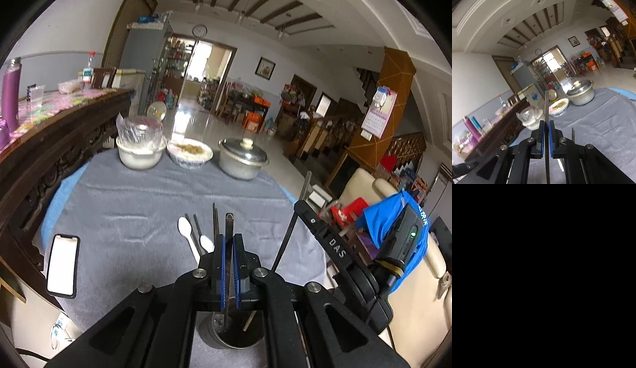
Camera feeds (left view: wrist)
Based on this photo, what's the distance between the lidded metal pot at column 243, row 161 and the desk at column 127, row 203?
40.8cm.

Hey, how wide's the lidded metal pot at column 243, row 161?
19.7cm.

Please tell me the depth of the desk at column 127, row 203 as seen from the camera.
39.9cm.

